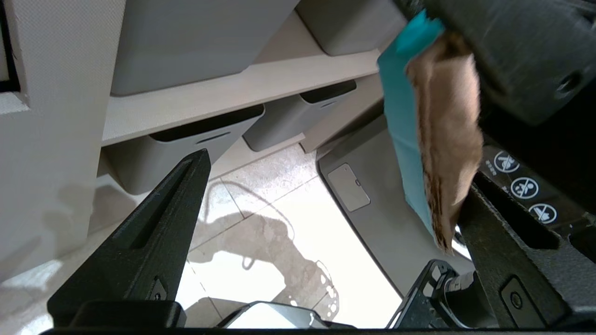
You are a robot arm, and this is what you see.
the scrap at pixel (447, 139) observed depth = 0.089 metres.
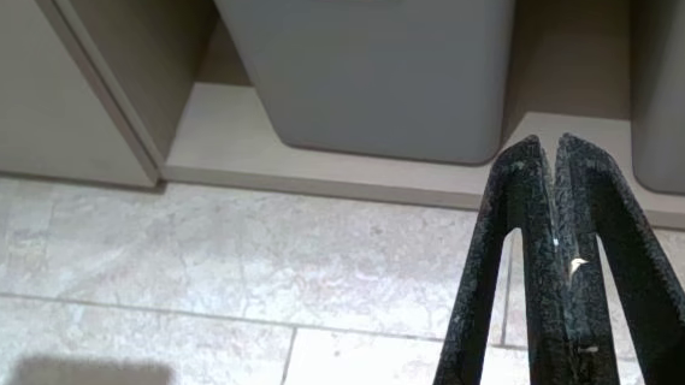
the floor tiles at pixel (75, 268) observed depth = 0.848 metres.
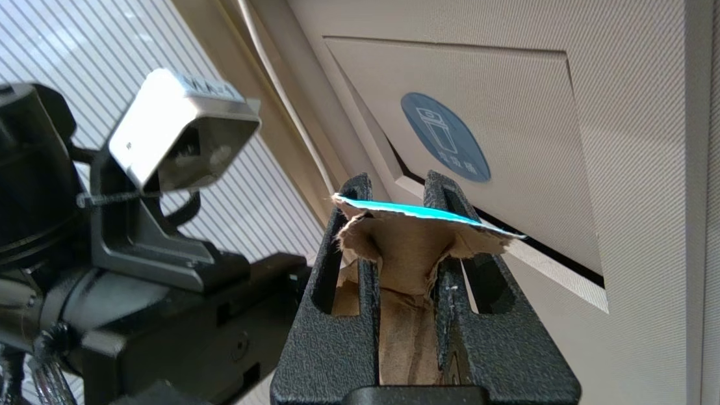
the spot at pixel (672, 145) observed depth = 0.163 metres.
